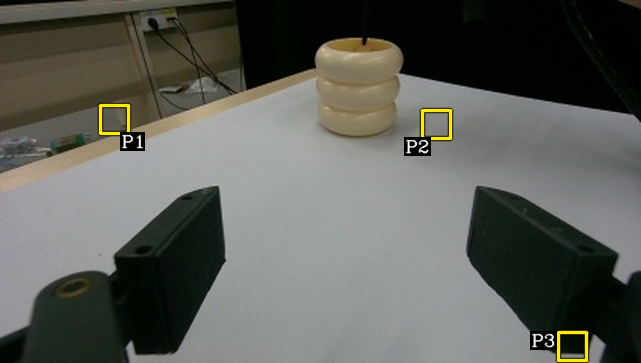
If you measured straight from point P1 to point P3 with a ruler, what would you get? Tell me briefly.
Straight-line distance, point P1 to point P3: 2391mm.
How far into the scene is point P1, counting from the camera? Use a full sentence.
Point P1 is at a depth of 2014mm.
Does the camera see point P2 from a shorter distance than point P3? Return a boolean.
false
